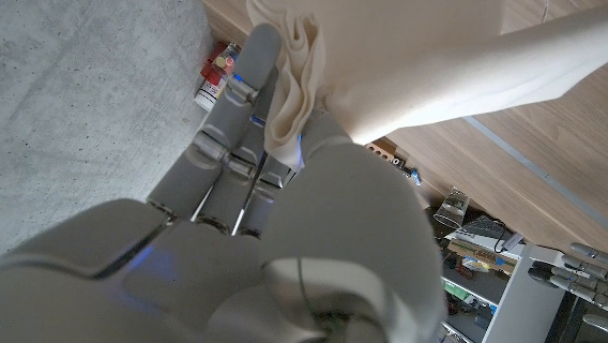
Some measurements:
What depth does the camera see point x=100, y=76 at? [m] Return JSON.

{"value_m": 0.531}

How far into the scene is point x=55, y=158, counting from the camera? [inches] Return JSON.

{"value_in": 20.6}

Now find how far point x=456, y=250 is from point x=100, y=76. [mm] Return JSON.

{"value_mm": 2315}

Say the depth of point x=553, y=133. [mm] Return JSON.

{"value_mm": 413}

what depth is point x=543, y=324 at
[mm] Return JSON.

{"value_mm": 1637}

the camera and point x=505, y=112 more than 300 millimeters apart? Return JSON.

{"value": true}

